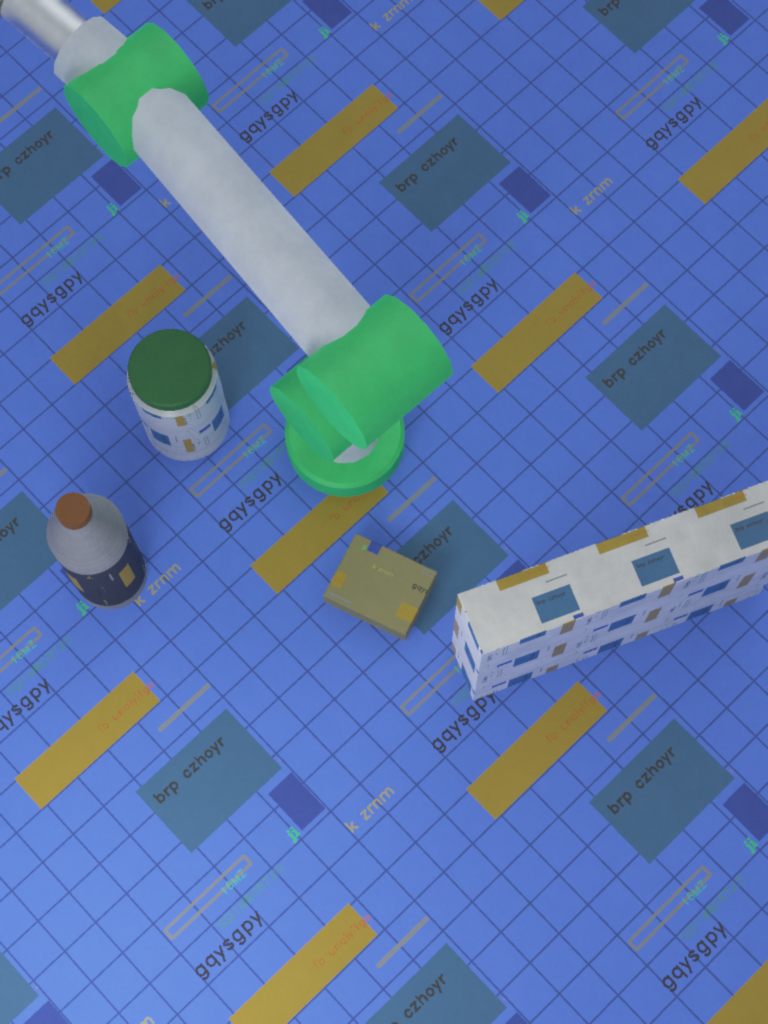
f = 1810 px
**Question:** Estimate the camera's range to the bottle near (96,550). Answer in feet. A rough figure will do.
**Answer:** approx. 5 feet

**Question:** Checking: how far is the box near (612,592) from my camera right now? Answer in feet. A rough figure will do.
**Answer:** approx. 5 feet

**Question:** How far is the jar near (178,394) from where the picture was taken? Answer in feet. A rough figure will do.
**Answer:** approx. 5 feet

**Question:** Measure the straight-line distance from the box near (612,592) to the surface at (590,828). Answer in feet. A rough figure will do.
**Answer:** approx. 1 foot

